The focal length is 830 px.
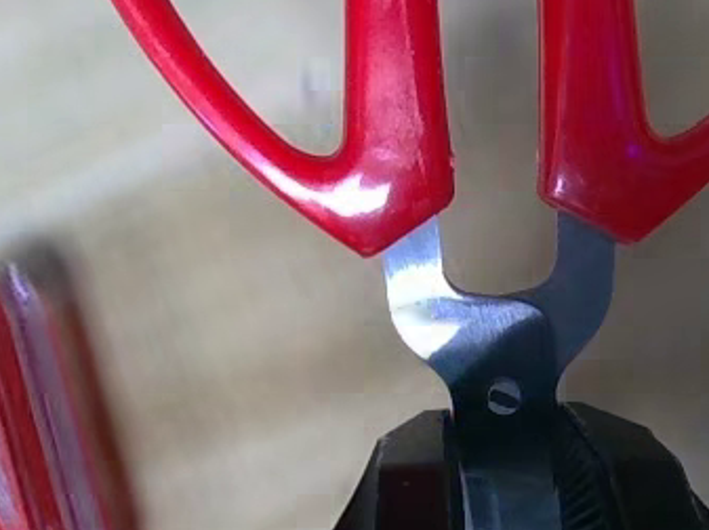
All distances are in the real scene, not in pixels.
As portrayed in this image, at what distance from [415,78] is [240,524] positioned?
10.1 centimetres

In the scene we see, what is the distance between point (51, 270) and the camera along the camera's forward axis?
0.178 m

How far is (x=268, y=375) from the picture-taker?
160 millimetres

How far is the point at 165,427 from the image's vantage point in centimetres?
16.4

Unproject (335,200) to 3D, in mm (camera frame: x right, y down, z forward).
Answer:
(-2, -7, 91)

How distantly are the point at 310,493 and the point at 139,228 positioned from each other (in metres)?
0.065

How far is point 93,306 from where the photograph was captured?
0.174 metres

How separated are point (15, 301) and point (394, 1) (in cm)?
11.5

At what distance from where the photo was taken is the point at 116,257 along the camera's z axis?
0.175 metres

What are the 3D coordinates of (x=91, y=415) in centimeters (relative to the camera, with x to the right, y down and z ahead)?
(-5.2, 3.0, 16.8)

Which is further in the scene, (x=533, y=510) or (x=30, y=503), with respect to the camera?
(x=30, y=503)

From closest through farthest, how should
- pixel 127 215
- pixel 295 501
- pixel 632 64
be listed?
pixel 632 64 → pixel 295 501 → pixel 127 215

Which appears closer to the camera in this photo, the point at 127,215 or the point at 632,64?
the point at 632,64

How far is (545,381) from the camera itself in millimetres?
94

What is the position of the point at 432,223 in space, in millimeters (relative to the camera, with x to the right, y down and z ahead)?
(9, -4, 92)

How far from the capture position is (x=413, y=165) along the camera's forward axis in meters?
0.087

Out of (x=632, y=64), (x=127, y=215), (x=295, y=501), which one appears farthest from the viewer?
(x=127, y=215)

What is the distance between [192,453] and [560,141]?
10.4 centimetres

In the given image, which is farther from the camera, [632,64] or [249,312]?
[249,312]

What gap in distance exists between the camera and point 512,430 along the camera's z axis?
9.5 centimetres

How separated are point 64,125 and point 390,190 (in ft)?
0.389

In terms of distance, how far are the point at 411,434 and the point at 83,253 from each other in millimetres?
110

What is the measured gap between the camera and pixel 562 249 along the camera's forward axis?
9.0 centimetres
